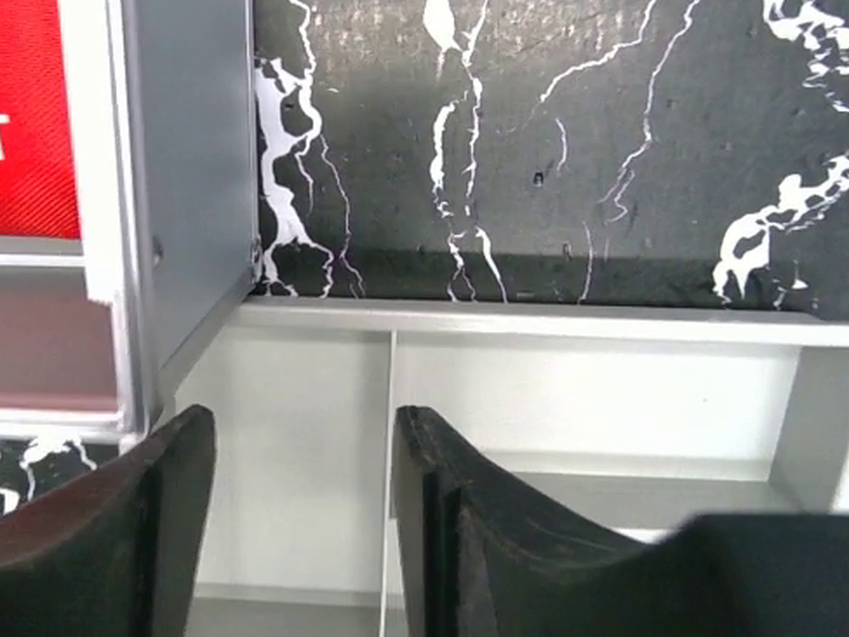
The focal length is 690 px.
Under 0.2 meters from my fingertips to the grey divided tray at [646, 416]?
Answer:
Yes.
